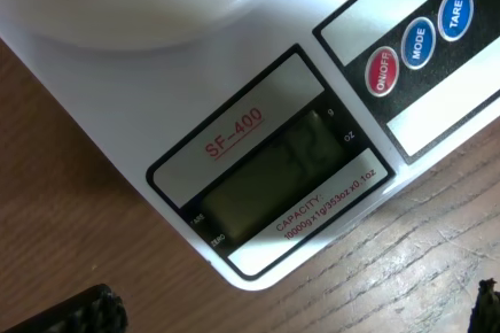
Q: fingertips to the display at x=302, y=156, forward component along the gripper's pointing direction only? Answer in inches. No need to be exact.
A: around 2 inches
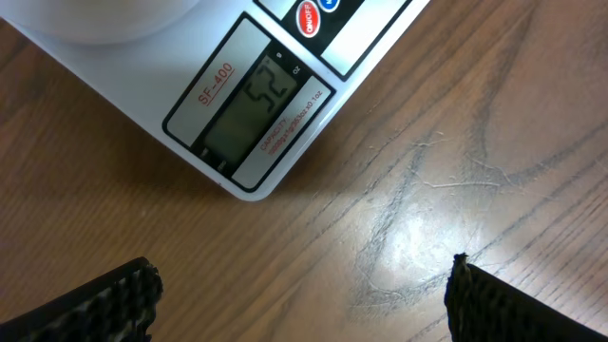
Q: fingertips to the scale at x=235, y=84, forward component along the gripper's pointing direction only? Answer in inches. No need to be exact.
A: around 3 inches
